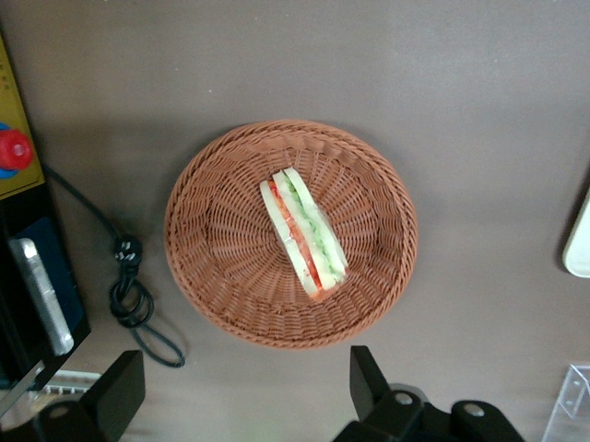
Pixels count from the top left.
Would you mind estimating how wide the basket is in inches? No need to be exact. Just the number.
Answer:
11
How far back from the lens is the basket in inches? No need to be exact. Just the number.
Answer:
18
